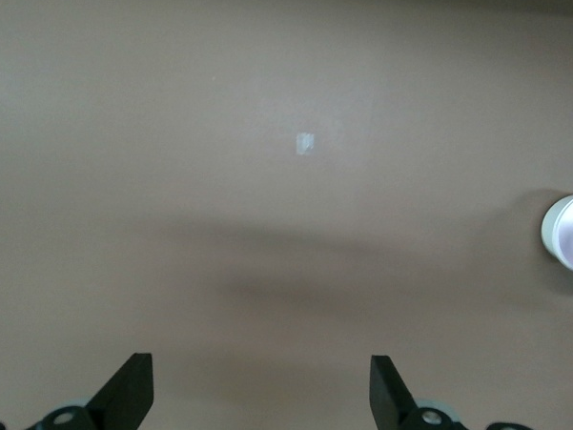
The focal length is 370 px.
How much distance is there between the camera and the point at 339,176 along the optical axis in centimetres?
54.3

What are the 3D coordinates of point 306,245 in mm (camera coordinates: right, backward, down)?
(30, -561, 46)

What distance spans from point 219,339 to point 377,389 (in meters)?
0.49

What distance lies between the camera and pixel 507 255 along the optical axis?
0.56 m

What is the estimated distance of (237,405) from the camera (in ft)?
1.99

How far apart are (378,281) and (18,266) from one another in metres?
0.57

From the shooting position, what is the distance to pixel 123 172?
0.55 metres

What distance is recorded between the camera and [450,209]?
546 millimetres

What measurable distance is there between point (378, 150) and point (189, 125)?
0.28 meters

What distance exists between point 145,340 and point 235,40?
481mm

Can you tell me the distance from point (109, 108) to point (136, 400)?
0.50 metres

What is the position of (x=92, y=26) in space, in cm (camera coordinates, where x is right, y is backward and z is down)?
(-27.3, -51.9, -26.5)

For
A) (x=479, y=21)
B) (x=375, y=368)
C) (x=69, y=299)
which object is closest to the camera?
(x=375, y=368)

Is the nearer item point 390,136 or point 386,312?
point 390,136

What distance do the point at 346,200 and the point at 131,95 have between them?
0.35 meters

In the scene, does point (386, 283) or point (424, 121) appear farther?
point (386, 283)

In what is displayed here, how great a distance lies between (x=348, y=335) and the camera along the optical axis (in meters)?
0.58

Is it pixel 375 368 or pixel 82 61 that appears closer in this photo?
pixel 375 368

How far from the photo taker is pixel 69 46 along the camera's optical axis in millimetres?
524

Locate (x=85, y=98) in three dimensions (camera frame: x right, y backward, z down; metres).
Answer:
(-0.292, -0.536, -0.169)

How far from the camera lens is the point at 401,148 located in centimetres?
53.4

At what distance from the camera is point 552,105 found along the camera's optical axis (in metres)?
0.52

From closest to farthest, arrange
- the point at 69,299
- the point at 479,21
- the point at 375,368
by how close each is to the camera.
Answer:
1. the point at 375,368
2. the point at 479,21
3. the point at 69,299
